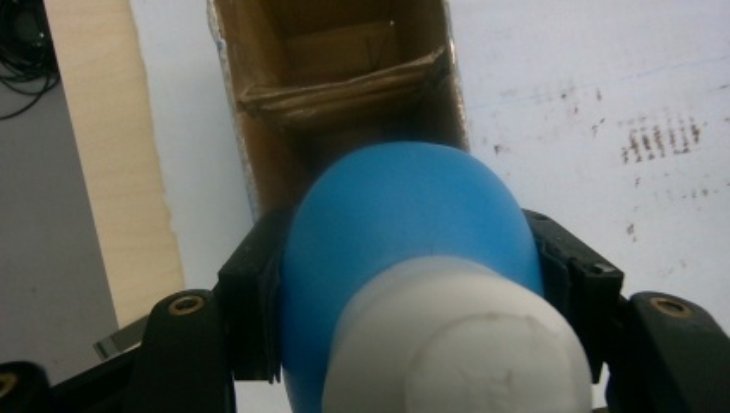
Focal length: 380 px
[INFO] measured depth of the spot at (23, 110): 103.7 cm
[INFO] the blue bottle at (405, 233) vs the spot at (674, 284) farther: The spot at (674, 284)
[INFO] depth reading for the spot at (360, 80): 17.5 cm
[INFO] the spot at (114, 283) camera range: 36.9 cm
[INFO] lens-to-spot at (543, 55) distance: 33.3 cm
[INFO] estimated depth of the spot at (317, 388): 7.7 cm
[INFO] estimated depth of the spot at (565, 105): 33.5 cm
